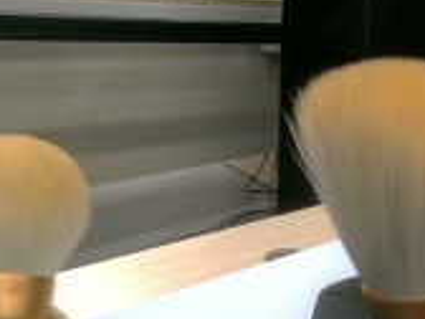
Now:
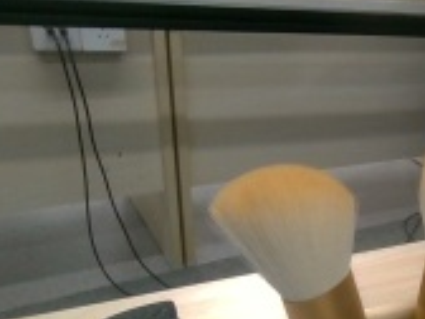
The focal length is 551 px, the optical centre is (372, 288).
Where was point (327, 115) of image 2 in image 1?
[112, 124]
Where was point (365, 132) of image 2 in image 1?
[159, 140]
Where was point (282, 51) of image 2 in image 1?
[46, 59]
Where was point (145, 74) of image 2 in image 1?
out of view
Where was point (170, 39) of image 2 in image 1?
out of view
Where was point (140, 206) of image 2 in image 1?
out of view
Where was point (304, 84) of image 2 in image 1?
[80, 93]
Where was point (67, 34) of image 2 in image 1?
out of view
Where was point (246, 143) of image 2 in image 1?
hidden
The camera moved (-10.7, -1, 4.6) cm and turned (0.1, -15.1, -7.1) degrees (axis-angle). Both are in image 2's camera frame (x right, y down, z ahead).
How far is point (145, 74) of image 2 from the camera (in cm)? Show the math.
Match in image 1: out of view, so can't triangulate
Estimated depth ≈ 121.1 cm
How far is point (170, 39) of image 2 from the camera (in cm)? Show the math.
Match in image 1: out of view, so can't triangulate
Estimated depth ≈ 120.5 cm
